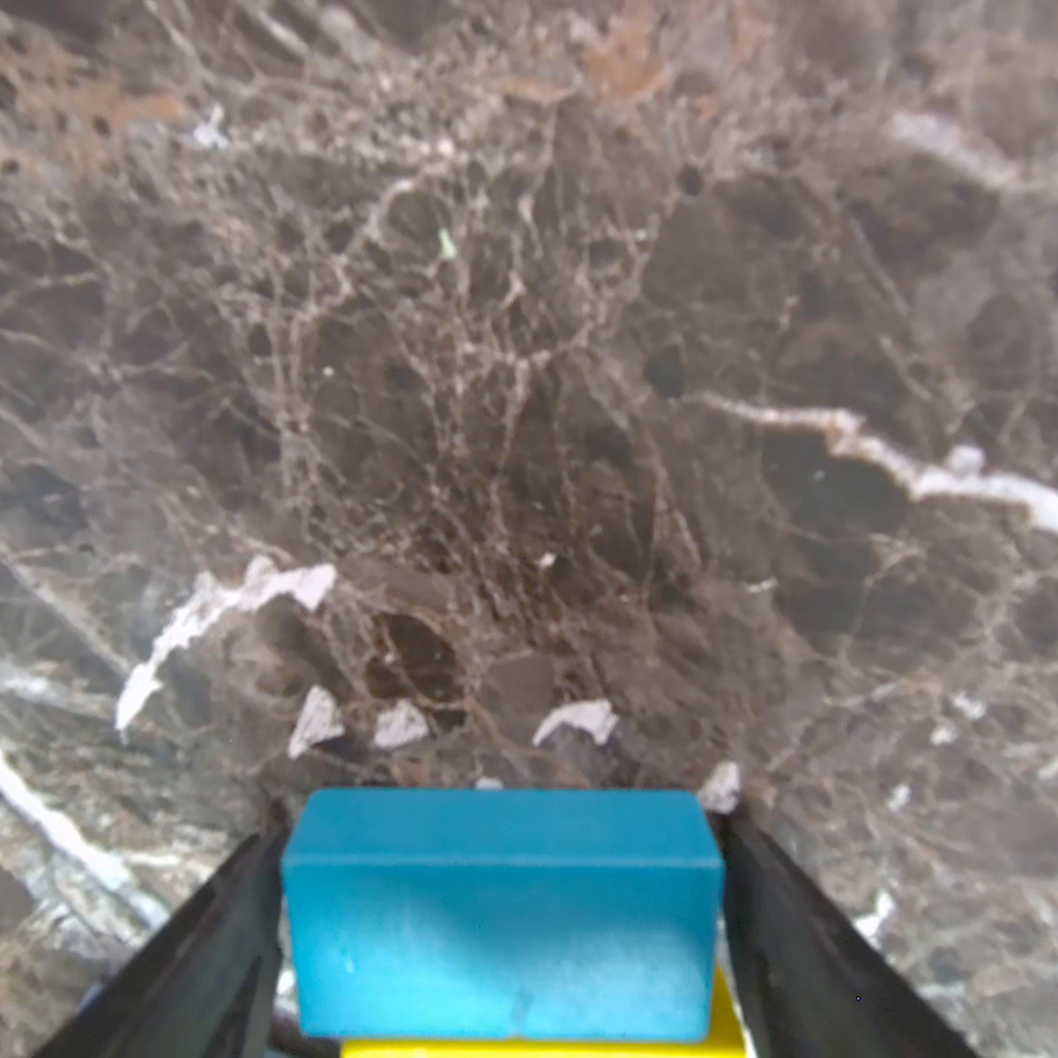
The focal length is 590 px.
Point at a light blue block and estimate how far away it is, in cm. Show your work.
Location: (487, 912)
Edges: (289, 912), (717, 917)
Span in the image = √((717 − 289)² + (917 − 912)²) = 428 px
True span ≈ 5.9 cm
Distance from the camera = focal length × true span / span in the image = 590 × 5.9 / 428 = 8.1 cm
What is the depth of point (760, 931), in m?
0.090
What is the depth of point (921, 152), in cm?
7.0
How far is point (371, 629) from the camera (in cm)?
8.7
